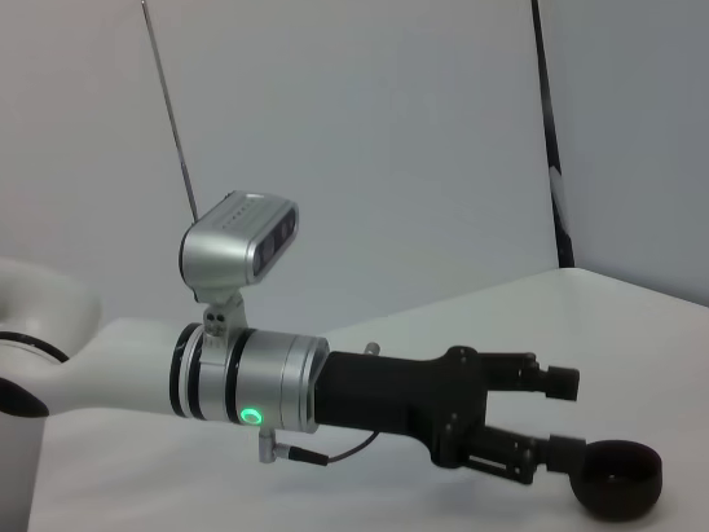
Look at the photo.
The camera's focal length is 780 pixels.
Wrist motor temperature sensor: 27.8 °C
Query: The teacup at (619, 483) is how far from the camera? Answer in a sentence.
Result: The teacup at (619, 483) sits about 44.0 centimetres away.
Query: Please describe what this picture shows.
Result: A white and silver robot arm with a mounted camera and a black two-fingered gripper extends over a white surface towards a small dark, rounded bowl or cup.
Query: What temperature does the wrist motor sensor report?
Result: The wrist motor sensor reports a temperature of 27.8 °C.
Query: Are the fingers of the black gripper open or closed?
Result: The fingers of the gripper are open.
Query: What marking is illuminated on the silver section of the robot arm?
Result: A green glowing ring
